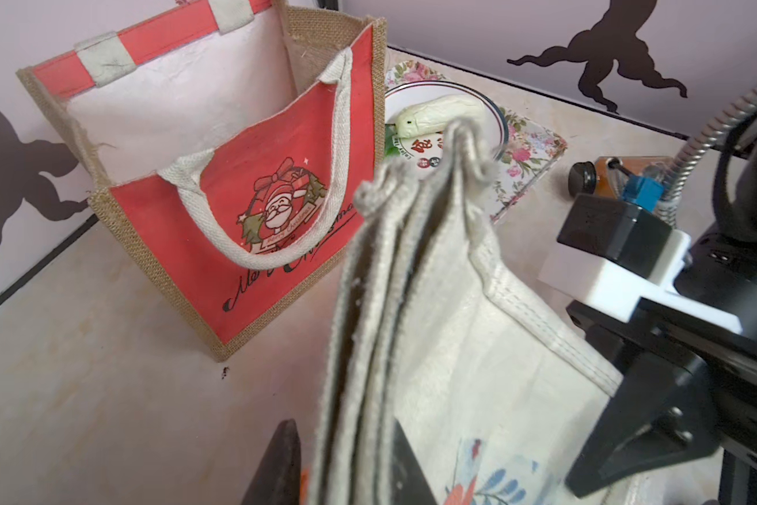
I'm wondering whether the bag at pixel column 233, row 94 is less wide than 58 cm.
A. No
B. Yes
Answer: B
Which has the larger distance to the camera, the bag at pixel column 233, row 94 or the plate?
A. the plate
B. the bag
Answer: A
